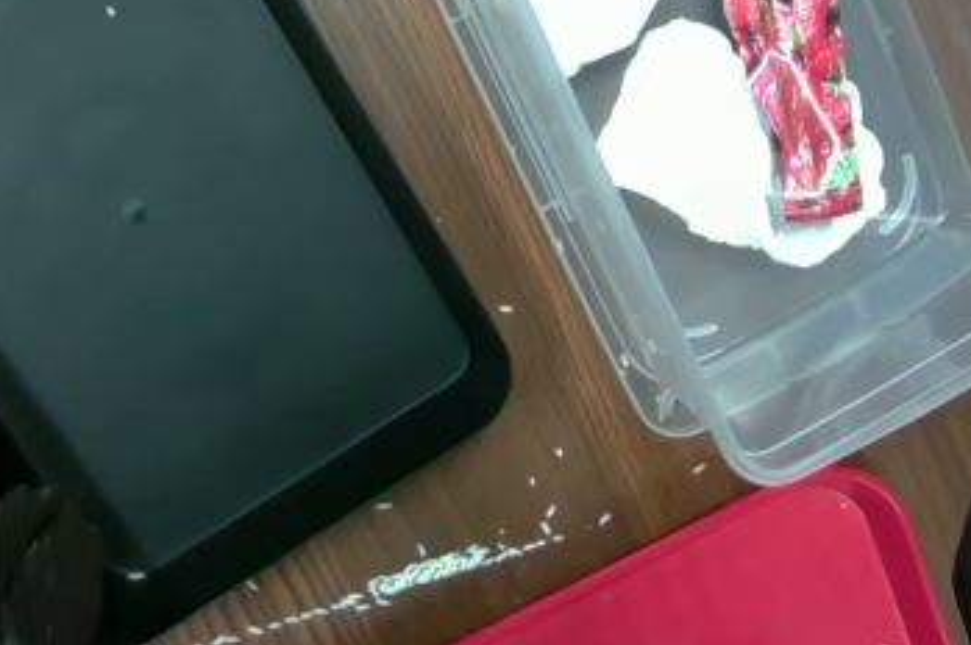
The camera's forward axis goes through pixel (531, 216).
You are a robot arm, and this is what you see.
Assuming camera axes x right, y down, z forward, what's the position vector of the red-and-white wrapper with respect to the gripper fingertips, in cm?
(10.9, -9.7, 27.9)

